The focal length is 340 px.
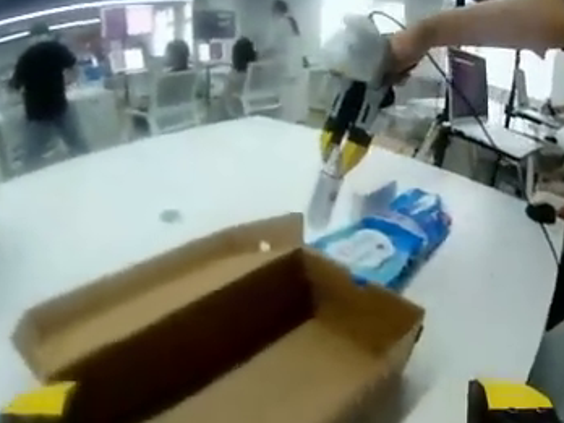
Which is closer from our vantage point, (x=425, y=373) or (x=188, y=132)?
(x=425, y=373)

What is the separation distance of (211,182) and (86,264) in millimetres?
355

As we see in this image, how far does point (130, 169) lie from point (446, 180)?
820mm

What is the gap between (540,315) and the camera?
0.376 m

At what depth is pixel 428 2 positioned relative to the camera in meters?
4.032

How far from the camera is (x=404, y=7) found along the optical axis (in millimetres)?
4278

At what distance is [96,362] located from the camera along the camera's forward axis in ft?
0.734

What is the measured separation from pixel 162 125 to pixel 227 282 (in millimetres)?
2665

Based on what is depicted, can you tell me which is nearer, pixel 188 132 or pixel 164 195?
pixel 164 195

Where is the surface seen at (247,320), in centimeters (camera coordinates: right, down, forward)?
(-3.5, 10.9, 33.3)

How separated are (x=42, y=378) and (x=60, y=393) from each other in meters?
0.166

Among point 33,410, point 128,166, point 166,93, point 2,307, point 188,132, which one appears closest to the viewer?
point 33,410

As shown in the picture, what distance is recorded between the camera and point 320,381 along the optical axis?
12.05 inches

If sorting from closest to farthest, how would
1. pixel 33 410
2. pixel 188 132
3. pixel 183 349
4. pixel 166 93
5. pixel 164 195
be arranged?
pixel 33 410, pixel 183 349, pixel 164 195, pixel 188 132, pixel 166 93

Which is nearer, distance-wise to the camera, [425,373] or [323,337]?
[425,373]

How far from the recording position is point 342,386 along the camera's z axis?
30.1 cm

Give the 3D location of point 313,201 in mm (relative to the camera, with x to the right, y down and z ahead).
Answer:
(44, -14, 477)

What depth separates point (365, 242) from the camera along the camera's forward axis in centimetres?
47.7

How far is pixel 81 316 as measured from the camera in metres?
0.341

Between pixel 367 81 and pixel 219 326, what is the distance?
0.316m

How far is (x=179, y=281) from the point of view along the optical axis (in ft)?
1.394

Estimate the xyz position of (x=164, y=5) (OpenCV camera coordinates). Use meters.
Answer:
(-1.260, -2.274, 3.103)

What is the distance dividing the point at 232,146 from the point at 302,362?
772mm
